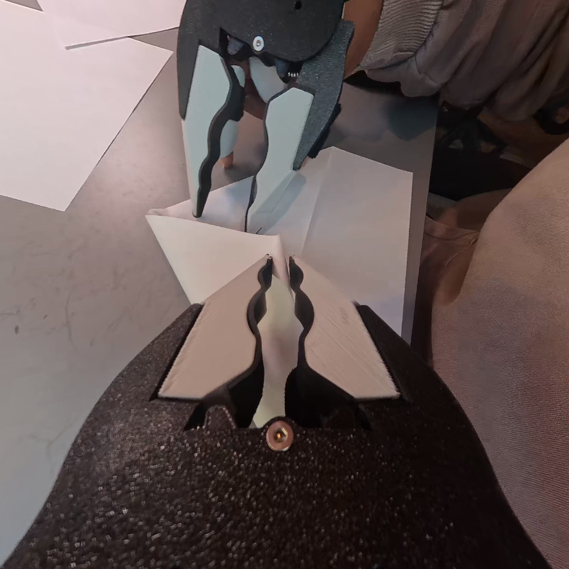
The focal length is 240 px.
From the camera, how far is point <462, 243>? 24.1 centimeters.
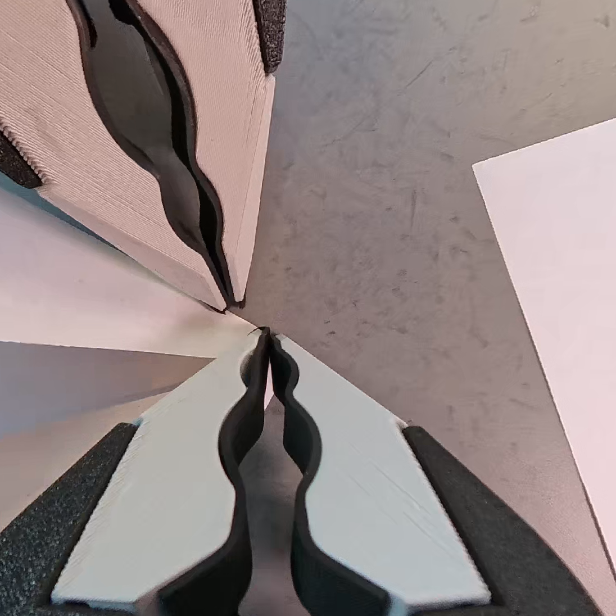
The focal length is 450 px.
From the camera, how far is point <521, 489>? 14.6 centimeters.
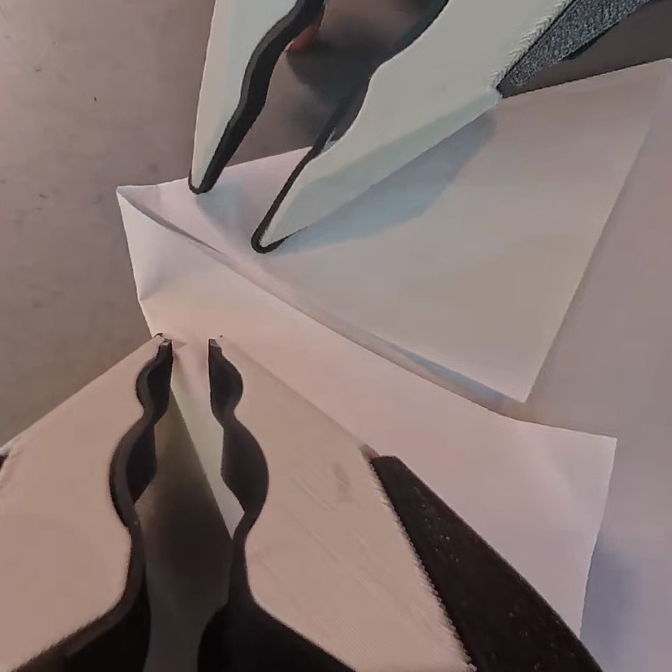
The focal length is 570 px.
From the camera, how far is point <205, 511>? 14.2 centimeters.
